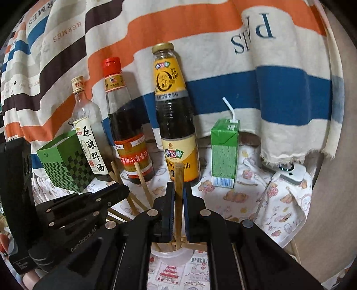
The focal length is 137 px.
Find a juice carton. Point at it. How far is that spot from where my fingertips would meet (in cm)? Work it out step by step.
Where the fingertips would meet: pixel (180, 188), depth ≈ 12.9 cm
Juice carton: pixel (224, 152), depth ≈ 19.6 cm
Ahead = object depth − fingertip depth = 19.6 − 12.9 = 6.7 cm
Right of the fingertips ≈ 6.7 cm
Down from the fingertips ≈ -3.4 cm
Straight-line distance = √(ahead² + right² + down²) = √(6.7² + 6.7² + (-3.4)²) = 10.1 cm
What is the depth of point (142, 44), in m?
0.17
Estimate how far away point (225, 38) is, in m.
0.16
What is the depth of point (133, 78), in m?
0.23
